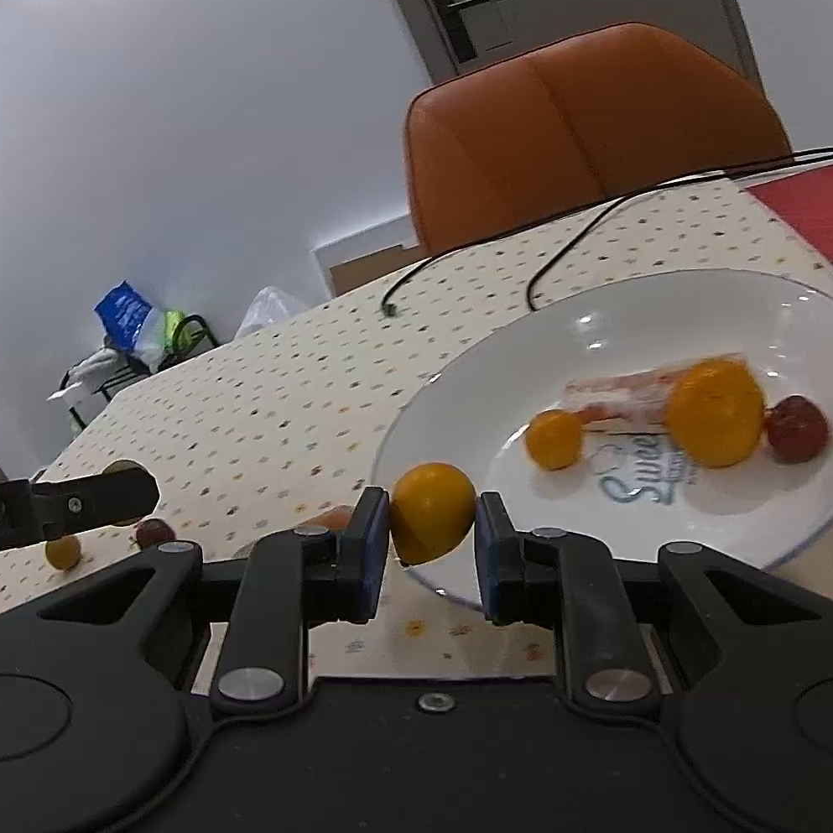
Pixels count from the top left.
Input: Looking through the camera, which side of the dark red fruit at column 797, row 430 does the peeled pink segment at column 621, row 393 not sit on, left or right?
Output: Right
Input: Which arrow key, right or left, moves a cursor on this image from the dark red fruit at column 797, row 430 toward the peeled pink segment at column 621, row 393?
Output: Left
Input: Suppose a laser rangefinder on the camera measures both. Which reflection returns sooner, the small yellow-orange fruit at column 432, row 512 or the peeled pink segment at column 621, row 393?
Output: The small yellow-orange fruit
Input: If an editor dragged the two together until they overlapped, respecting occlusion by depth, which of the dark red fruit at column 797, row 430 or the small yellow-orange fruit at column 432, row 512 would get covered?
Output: The dark red fruit
